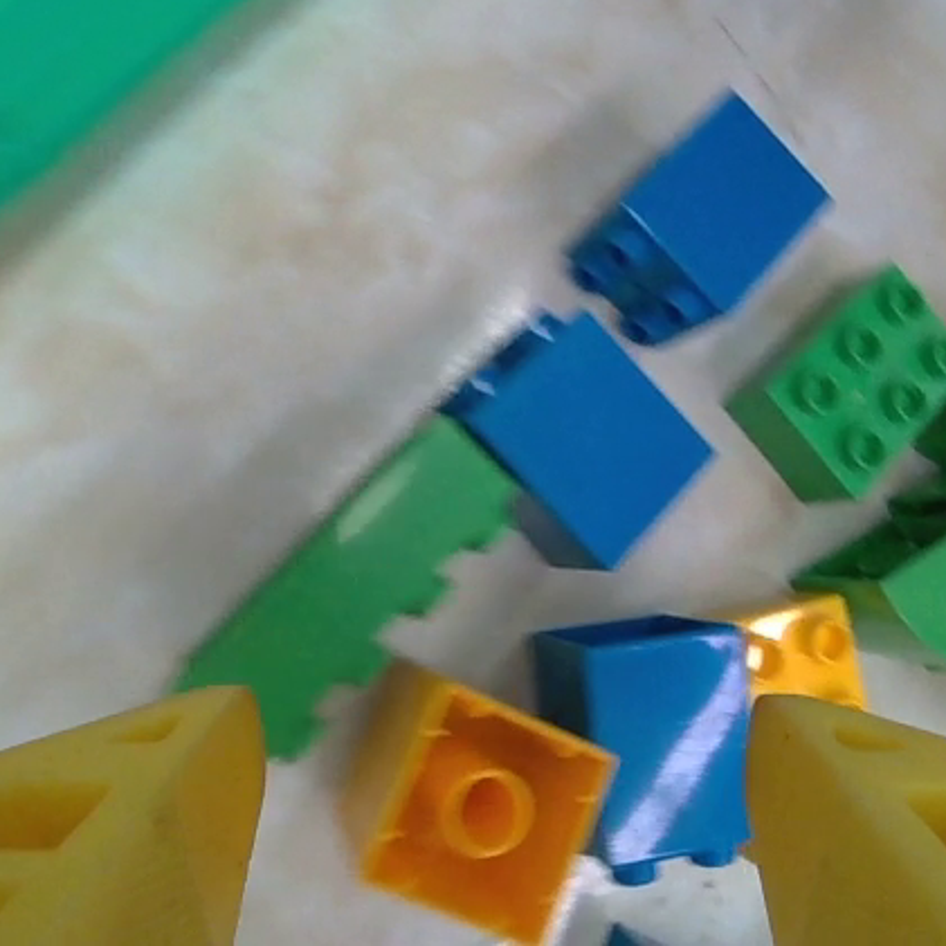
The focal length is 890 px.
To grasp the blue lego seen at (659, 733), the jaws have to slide right.
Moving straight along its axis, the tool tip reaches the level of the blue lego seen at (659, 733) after five centimetres.
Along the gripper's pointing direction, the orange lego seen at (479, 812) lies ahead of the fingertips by three centimetres.
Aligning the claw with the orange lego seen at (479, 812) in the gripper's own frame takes zero centimetres left and five centimetres down.
